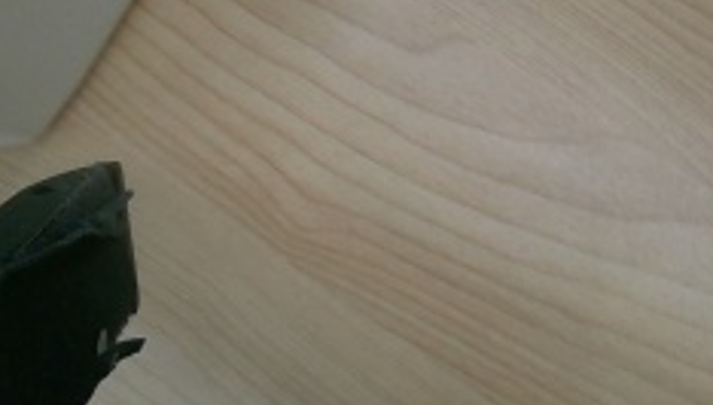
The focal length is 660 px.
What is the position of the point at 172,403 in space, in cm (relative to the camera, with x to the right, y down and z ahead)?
(-5.2, 5.7, 19.7)

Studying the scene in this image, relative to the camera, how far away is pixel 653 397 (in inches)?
7.31

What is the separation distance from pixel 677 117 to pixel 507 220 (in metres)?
0.06

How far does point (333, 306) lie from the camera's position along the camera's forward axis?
195 millimetres

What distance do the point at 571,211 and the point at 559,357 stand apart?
4.2 centimetres

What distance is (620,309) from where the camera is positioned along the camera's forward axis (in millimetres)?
187

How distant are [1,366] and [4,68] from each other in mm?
126

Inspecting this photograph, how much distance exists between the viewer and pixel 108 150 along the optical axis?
0.20 meters

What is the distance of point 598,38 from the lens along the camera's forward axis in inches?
7.55

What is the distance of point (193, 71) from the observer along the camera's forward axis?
7.95 inches

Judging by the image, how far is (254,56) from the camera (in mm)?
201

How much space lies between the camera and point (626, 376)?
0.19m

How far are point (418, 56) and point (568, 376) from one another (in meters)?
0.10

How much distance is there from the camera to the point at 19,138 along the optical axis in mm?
192

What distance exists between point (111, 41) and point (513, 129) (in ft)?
0.41

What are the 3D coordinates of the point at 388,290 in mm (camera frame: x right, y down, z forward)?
(10, 25, 194)

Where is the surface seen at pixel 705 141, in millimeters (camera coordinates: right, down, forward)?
(103, -18, 188)

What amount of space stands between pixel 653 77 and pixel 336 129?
0.10 meters
